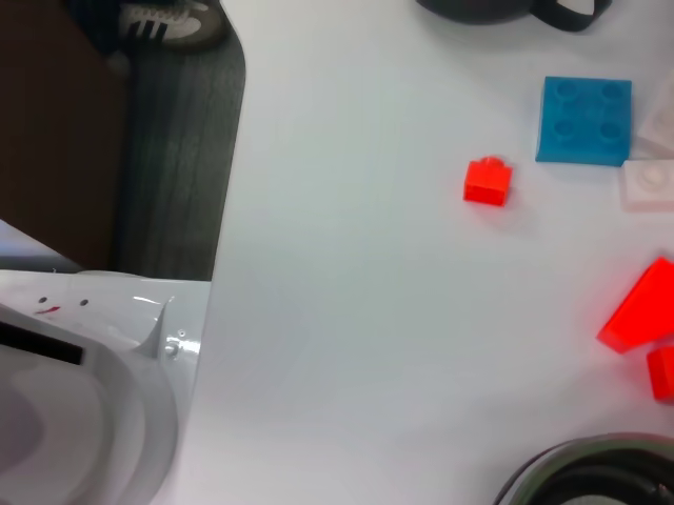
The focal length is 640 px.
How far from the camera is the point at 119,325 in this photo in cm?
79.3

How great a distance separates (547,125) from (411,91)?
0.058 meters

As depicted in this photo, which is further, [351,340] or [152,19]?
[152,19]

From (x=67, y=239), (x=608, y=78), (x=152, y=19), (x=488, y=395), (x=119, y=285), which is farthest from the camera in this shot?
(x=152, y=19)

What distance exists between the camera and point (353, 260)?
0.245 metres

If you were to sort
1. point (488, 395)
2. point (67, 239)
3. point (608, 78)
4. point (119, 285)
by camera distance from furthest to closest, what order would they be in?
point (67, 239) → point (119, 285) → point (608, 78) → point (488, 395)

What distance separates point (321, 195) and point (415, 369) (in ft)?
0.258

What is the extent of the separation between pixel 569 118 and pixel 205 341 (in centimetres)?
15.9

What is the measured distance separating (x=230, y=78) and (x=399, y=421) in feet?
3.328

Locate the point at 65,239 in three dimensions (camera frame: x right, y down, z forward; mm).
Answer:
(-419, -24, 971)

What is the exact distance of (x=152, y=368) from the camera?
74.1 cm

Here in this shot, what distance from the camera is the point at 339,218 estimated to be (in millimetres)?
252

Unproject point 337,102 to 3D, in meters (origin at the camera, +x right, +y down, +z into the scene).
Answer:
(-0.002, -0.064, 0.267)

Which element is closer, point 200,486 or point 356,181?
point 200,486

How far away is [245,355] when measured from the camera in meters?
0.241

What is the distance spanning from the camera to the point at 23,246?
968 mm

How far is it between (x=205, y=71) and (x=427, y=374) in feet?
3.398

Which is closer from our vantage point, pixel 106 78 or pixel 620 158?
pixel 620 158

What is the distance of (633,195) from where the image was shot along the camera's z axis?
0.226 metres

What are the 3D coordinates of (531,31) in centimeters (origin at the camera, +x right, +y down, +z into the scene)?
(7.6, -9.1, 26.2)

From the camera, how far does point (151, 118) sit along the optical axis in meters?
1.142

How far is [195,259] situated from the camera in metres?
1.046

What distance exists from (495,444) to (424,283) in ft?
0.201
